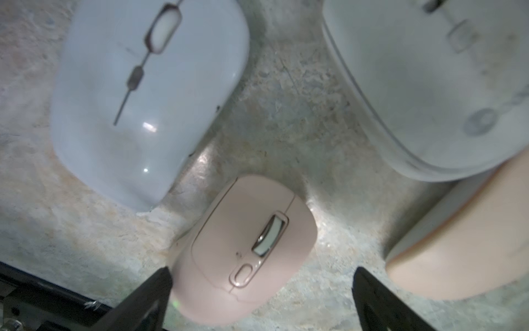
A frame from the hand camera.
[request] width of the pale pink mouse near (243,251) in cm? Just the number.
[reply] 5.4
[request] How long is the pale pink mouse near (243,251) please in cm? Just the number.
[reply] 8.6
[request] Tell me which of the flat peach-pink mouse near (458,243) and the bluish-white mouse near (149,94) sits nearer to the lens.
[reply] bluish-white mouse
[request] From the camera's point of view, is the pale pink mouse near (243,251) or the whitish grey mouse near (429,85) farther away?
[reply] pale pink mouse
